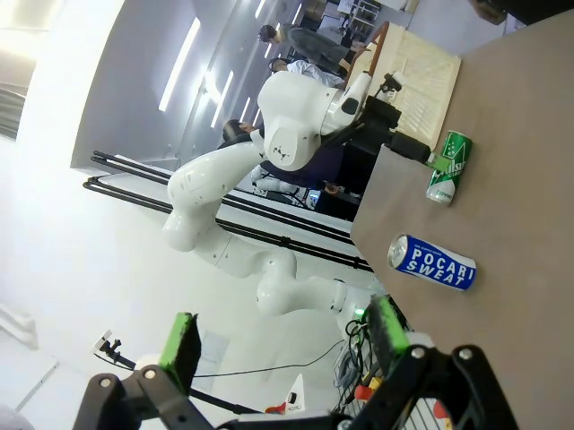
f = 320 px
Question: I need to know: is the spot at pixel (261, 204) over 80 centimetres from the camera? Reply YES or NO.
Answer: YES

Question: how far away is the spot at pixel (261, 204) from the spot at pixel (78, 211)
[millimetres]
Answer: Roughly 1237 millimetres in a straight line.

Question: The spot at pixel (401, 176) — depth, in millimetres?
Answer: The spot at pixel (401, 176) sits about 828 millimetres away.

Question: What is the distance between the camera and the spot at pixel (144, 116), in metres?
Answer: Somewhere near 2.576 metres.

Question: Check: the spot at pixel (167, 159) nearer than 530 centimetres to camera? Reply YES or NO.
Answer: YES

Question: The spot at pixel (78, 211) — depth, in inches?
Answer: Estimated at 71.3 inches.

